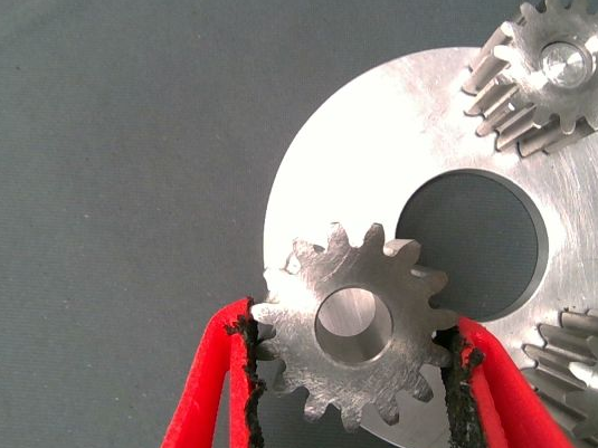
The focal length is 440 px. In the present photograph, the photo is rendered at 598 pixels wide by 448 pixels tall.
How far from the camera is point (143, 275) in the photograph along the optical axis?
14.9 centimetres

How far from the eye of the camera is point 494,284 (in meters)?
0.146

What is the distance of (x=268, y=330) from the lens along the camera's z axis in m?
0.087

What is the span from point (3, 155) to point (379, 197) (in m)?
0.133

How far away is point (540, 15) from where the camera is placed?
0.121m

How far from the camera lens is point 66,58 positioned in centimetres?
15.7

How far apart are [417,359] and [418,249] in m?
0.021

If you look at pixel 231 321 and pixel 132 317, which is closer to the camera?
pixel 231 321

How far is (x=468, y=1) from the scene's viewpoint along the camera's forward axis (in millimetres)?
157

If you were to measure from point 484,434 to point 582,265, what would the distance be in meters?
0.096

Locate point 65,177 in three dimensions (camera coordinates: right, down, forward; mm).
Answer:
(-82, -16, 153)

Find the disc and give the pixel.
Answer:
(331, 182)

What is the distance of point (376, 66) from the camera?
154mm

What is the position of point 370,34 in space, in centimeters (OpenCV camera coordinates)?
(2.6, -6.9, 15.6)

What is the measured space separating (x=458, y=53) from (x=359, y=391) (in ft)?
0.392

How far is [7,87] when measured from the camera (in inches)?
6.16

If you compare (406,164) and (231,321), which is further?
(406,164)
